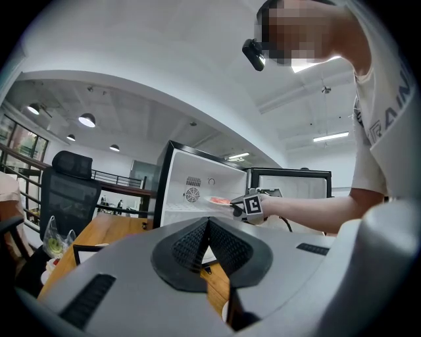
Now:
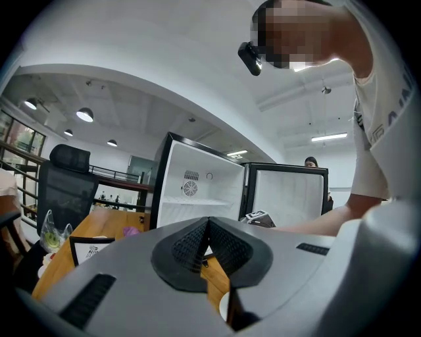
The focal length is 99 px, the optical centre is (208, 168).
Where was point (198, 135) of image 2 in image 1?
[199, 138]
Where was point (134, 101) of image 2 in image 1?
[135, 107]
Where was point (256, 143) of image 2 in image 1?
[257, 146]
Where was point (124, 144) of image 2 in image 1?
[126, 149]
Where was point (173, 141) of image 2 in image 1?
[175, 149]
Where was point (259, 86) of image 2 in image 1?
[259, 89]
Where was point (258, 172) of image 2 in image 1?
[261, 177]
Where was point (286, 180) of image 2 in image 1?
[289, 185]
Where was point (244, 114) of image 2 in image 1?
[245, 117]
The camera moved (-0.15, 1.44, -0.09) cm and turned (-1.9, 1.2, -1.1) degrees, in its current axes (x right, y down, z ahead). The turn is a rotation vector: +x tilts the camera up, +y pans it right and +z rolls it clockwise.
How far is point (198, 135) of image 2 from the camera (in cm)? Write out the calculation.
Match in image 1: (199, 138)
Lens distortion: small
Without the rotation = (199, 138) rotated by (1.9, -1.2, 1.1) degrees = (197, 134)
Shift in x = 197 − 198 = -1 px, too small to triangulate
Estimated depth ≈ 359.9 cm
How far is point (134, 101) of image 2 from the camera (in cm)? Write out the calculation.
Match in image 1: (135, 107)
Lens distortion: too large to triangulate
Estimated depth ≈ 202.5 cm
